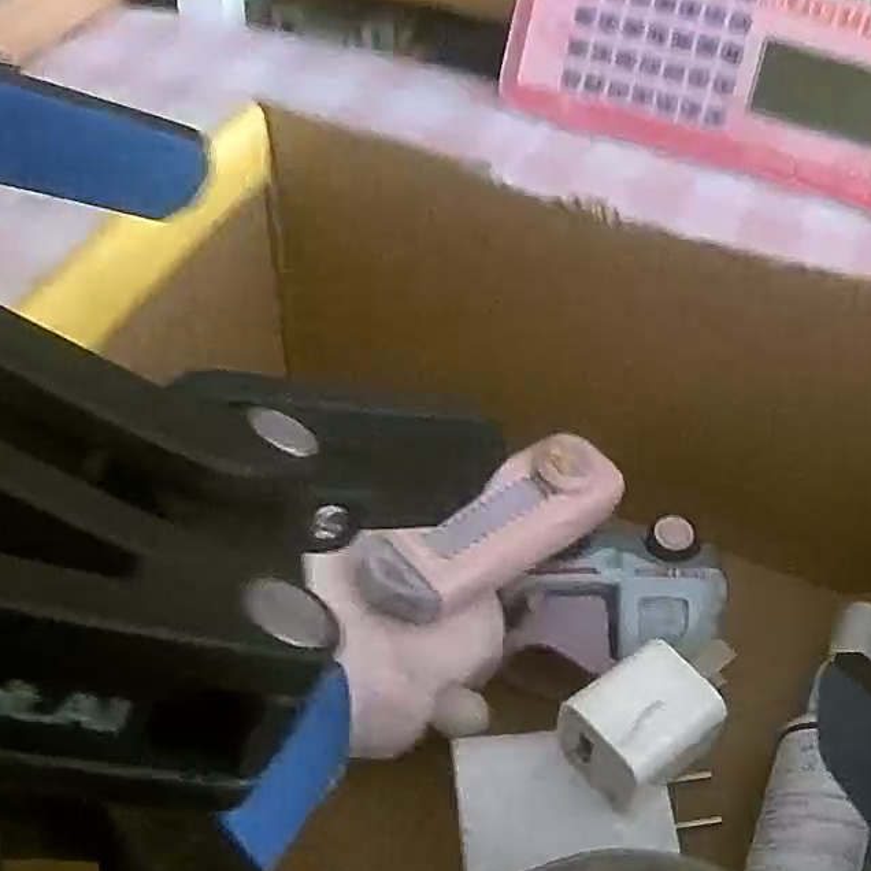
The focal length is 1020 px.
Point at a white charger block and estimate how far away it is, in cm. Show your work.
Position in the image: (638, 725)
Opposite edges: (579, 769), (704, 678)
Span in the image = √((704 - 579)² + (769 - 678)²) = 155 px
Actual span ≈ 3.6 cm
Distance from the camera = focal length × actual span / span in the image = 1020 × 3.6 / 155 = 23.7 cm
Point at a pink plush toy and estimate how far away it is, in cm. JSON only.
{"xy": [418, 607], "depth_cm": 22.5}
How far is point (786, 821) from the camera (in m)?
0.227
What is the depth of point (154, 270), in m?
0.237
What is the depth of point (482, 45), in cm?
55.3
